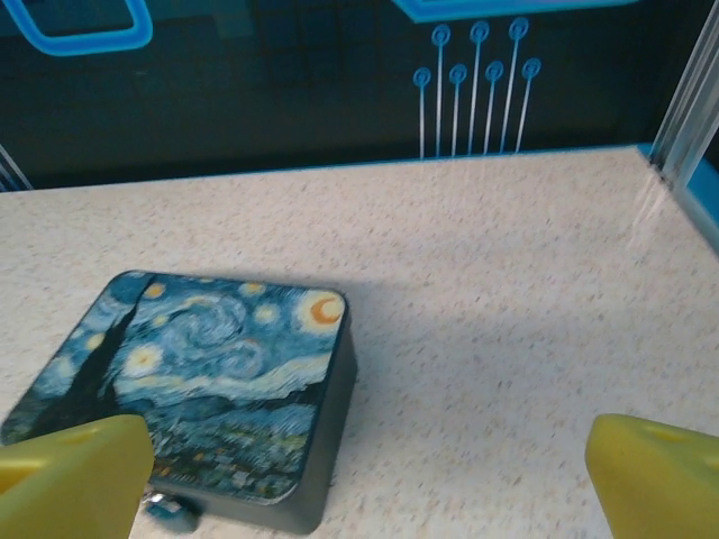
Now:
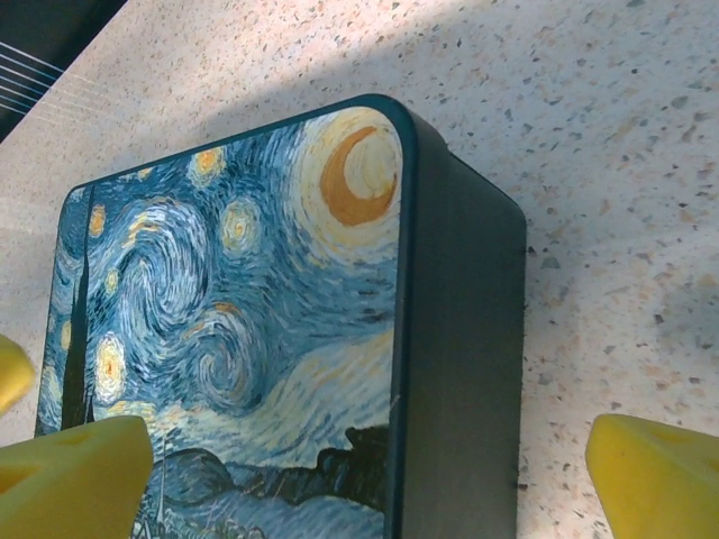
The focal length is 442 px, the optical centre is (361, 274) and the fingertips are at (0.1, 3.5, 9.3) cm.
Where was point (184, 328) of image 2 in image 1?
[219, 346]
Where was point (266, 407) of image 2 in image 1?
[265, 377]
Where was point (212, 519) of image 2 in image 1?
[218, 422]
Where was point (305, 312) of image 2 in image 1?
[294, 346]
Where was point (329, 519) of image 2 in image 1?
[289, 413]
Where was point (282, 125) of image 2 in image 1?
[298, 287]
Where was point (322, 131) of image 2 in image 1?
[315, 294]
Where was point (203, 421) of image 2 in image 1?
[222, 383]
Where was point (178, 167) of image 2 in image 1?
[232, 285]
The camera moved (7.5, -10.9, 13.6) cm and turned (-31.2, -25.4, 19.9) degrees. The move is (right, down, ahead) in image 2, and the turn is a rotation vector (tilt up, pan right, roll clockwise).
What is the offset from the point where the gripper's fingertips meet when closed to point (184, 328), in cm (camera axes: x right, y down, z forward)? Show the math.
In image 1: (219, 346)
Lens distortion: small
Without the rotation = (219, 346) rotated by (31.2, 25.4, -19.9) degrees = (408, 109)
Parallax in x = 408 - 184 = 224 px
Pixels from centre = 408 - 361 = 47 px
Depth = (focal length × move right - pixels from centre × move ahead) / parallax = (442 × 7.5 - 47 × 13.6) / 224 = (3315 - 639.2) / 224 = 2675.8 / 224 = 11.9 cm
Right of the camera = (x - centre x) × depth / focal length = (184 - 361) × 11.9 / 442 = -4.8 cm
Down from the camera = (y - centre y) × depth / focal length = (328 - 274) × 11.9 / 442 = 1.5 cm
Offset = (right, down, depth) - fingertips = (-4.8, 1.5, 11.9) - (0.1, 3.5, 9.3) = (-4.9, -2.0, 2.6) cm
Between the fingers? no
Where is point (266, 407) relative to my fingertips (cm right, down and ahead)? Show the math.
In image 1: (265, 377)
Lens distortion: small
Without the rotation = (265, 377) rotated by (31.2, 25.4, -19.9) degrees = (463, 122)
Parallax in y = 122 - 407 = -285 px
Pixels from centre = 122 - 274 = -152 px
Depth = (focal length × move down - pixels from centre × move ahead) / parallax = (442 × (-10.9) - (-152) × 13.6) / (-285) = (-4817.8 - (-2067.2)) / (-285) = -2750.6 / (-285) = 9.7 cm
Right of the camera = (x - centre x) × depth / focal length = (266 - 361) × 9.7 / 442 = -2.1 cm
Down from the camera = (y - centre y) × depth / focal length = (407 - 274) × 9.7 / 442 = 2.9 cm
Offset = (right, down, depth) - fingertips = (-2.1, 2.9, 9.7) - (0.1, 3.5, 9.3) = (-2.2, -0.6, 0.4) cm
Between the fingers? maybe
